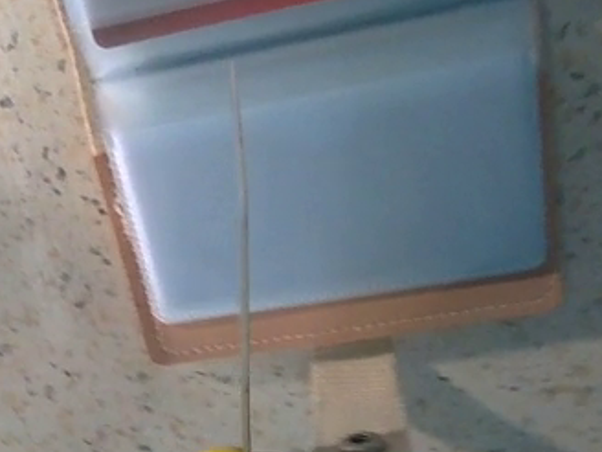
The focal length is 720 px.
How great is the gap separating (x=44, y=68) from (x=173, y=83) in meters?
0.035

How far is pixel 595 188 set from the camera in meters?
0.176

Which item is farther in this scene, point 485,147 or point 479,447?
point 479,447

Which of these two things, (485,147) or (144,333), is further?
(144,333)

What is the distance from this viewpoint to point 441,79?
6.15 inches

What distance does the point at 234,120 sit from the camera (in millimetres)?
159

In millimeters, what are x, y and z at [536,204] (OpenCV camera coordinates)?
(53, -5, 167)

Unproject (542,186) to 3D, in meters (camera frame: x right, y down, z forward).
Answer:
(0.054, -0.009, 0.166)

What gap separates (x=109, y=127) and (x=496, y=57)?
8.6 centimetres

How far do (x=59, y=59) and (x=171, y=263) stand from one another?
5.5 cm

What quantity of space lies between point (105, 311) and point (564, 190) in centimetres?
11.9

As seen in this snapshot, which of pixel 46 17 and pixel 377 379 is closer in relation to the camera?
pixel 46 17

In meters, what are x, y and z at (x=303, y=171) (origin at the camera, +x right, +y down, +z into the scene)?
(0.000, -0.012, 0.164)

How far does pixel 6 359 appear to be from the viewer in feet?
0.637

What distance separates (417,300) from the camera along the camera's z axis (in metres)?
0.177

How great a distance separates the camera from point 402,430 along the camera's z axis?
0.160 meters

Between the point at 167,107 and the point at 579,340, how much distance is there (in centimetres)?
11.9

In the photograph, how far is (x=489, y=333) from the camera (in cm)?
19.0

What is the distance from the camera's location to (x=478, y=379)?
19.4 cm

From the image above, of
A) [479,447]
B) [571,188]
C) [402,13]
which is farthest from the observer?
[479,447]

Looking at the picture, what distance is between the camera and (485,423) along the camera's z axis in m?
0.199

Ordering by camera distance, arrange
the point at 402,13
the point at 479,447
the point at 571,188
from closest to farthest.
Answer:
the point at 402,13
the point at 571,188
the point at 479,447

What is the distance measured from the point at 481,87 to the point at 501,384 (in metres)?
0.082
